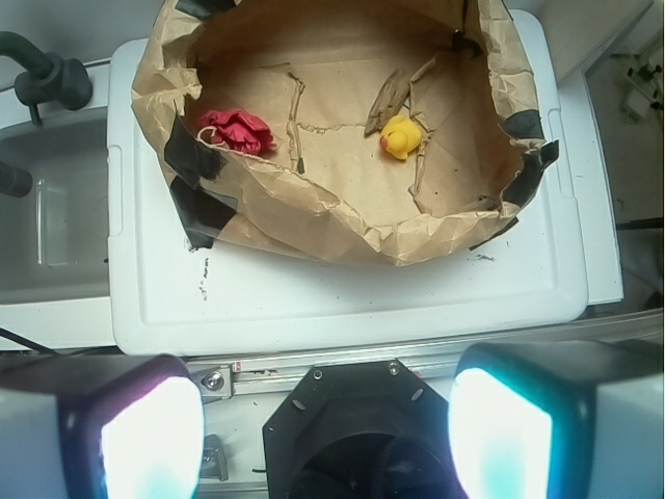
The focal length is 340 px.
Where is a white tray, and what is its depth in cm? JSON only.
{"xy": [342, 297], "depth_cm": 28.7}
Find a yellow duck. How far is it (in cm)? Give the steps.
Pixel: (401, 136)
Opposite edges: (384, 125), (417, 148)
Size in the image = sqrt((417 - 384)^2 + (148 - 125)^2) = 40 px
True size: about 3.3 cm
Depth = focal length * true size / size in the image = 340 * 3.3 / 40 = 28.1 cm
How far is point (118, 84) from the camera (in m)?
0.316
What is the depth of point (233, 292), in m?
0.291
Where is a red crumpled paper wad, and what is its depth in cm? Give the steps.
Pixel: (239, 128)
Opposite edges: (199, 118), (273, 141)
Size in the image = sqrt((273 - 199)^2 + (141 - 118)^2) = 77 px
True size: about 5.9 cm
Depth = focal length * true size / size in the image = 340 * 5.9 / 77 = 26.1 cm
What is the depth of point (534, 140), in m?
0.188
